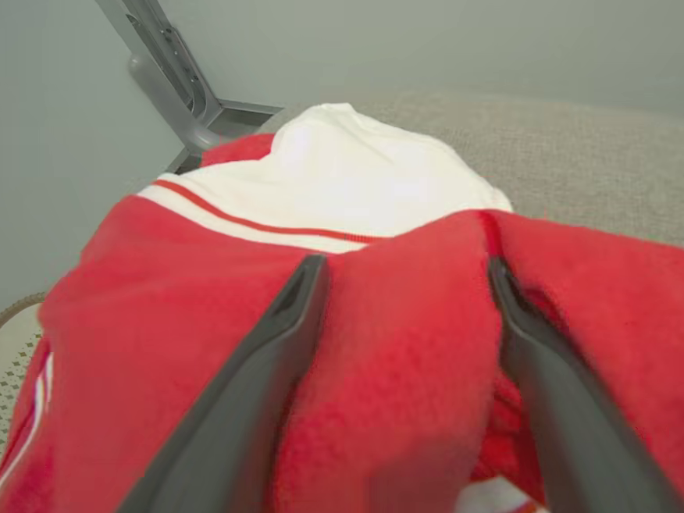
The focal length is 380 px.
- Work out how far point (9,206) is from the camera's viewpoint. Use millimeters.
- Estimated at 503 mm.
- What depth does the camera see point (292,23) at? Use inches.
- Close to 22.6 in.
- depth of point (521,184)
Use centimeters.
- Around 18.9 cm.
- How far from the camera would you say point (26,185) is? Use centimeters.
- That's 51.3 cm.
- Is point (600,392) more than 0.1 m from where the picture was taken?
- no
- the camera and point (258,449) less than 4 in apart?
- yes
